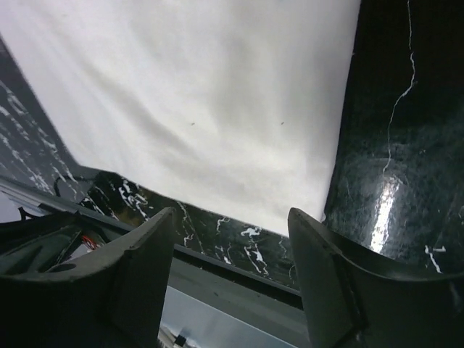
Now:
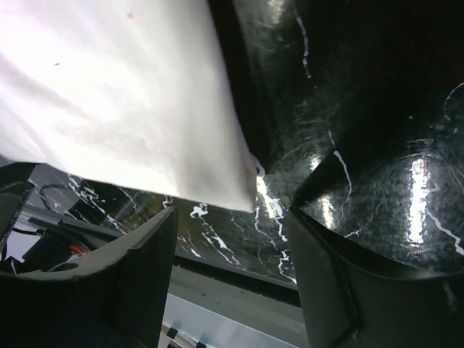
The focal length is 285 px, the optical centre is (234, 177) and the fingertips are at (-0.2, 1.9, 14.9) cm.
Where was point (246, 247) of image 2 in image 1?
[281, 263]
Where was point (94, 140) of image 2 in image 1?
[196, 175]
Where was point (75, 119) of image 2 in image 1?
[185, 158]
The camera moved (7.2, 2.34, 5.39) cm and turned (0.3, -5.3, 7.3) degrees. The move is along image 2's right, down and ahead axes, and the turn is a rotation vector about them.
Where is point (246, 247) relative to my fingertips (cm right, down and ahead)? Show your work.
Same point in image 1: (281, 263)
Lens distortion: small
With the camera's turn undone = (281, 263) rotated by (-0.3, 5.3, -7.3) degrees = (320, 258)
Disparity in x = 320 − 246 = 74 px
Pixels from centre = 320 − 234 = 86 px
Depth = (focal length × move right − pixels from centre × move ahead) ÷ disparity = (285 × 7.2 − 86 × 5.39) ÷ 74 = (2052 − 463.54) ÷ 74 = 1588.46 ÷ 74 = 21.5 cm
Right of the camera = (x − centre x) × depth ÷ focal length = (246 − 234) × 21.5 ÷ 285 = 0.9 cm
Down from the camera = (y − centre y) × depth ÷ focal length = (247 − 177) × 21.5 ÷ 285 = 5.3 cm
From the fingertips = (right, down, depth) − fingertips = (0.9, 5.3, 21.5) − (-0.2, 1.9, 14.9) = (1.1, 3.4, 6.6) cm
Would the fingertips close on that exact spot? no
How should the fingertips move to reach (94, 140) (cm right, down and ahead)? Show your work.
Same point in image 1: (196, 175)
Lens distortion: small
With the camera's turn undone = (196, 175) rotated by (-0.3, 5.3, -7.3) degrees = (223, 180)
Disparity in x = 223 − 94 = 129 px
Pixels from centre = 223 − 234 = -11 px
Depth = (focal length × move right − pixels from centre × move ahead) ÷ disparity = (285 × 7.2 − (-11) × 5.39) ÷ 129 = (2052 − (-59.29)) ÷ 129 = 2111.29 ÷ 129 = 16.4 cm
Right of the camera = (x − centre x) × depth ÷ focal length = (94 − 234) × 16.4 ÷ 285 = -8.1 cm
Down from the camera = (y − centre y) × depth ÷ focal length = (140 − 177) × 16.4 ÷ 285 = -2.1 cm
From the fingertips = (right, down, depth) − fingertips = (-8.1, -2.1, 16.4) − (-0.2, 1.9, 14.9) = (-7.9, -4.0, 1.5) cm
Would the fingertips close on that exact spot? no
